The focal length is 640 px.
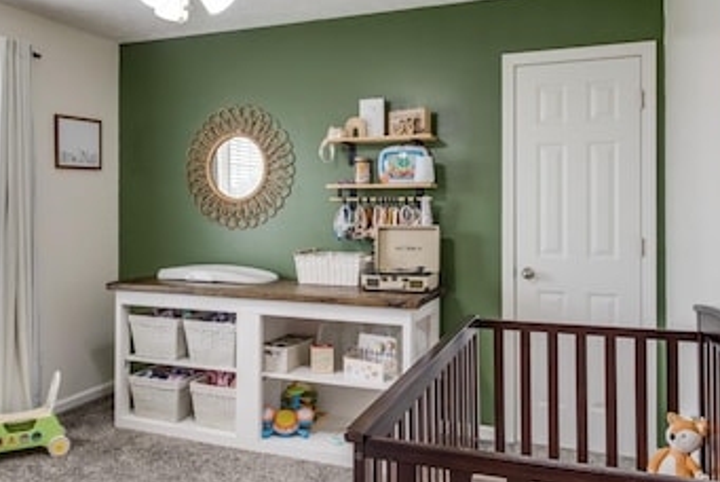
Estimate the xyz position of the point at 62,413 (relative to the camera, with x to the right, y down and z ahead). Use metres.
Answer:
(-1.83, 1.05, 3.82)

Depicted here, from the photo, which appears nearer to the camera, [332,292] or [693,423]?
[693,423]

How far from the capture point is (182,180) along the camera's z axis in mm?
4167

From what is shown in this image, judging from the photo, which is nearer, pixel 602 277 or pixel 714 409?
pixel 714 409

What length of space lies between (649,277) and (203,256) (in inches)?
101

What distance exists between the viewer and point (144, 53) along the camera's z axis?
421cm

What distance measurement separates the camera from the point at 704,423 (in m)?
1.96

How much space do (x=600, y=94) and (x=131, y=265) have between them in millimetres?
3117

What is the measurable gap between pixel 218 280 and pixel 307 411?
2.91ft

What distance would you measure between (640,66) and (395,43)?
49.8 inches

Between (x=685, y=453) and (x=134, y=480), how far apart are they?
2.25 meters

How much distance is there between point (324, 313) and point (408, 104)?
4.20 ft

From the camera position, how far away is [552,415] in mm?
2185

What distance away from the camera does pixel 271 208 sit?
155 inches

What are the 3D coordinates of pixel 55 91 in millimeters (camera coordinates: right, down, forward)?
(-1875, -917, 3748)

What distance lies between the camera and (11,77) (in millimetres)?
3290

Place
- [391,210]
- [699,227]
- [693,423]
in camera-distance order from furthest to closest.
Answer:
[391,210], [699,227], [693,423]

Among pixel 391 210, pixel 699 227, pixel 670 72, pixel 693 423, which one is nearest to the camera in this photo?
pixel 693 423

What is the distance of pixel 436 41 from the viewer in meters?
3.57

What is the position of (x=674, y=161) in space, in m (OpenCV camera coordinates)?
(1.39, -0.36, 2.98)

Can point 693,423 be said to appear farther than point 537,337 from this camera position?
No

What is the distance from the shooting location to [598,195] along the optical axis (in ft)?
11.0

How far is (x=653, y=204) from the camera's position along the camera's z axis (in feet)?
10.7
